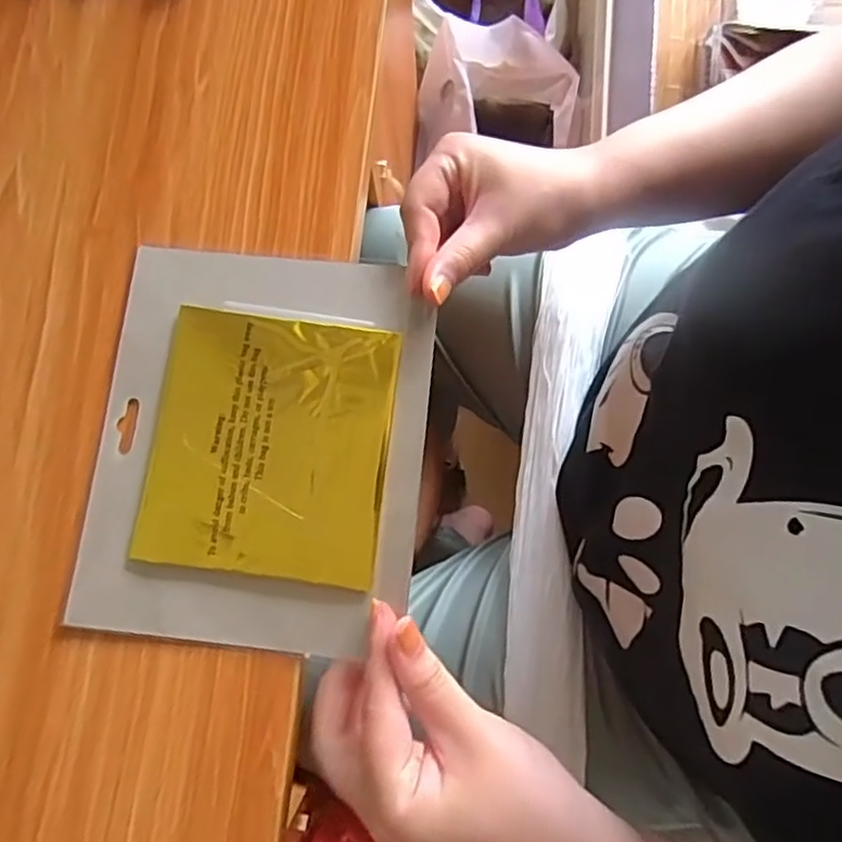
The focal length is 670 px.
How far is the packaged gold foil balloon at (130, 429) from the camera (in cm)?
33.3
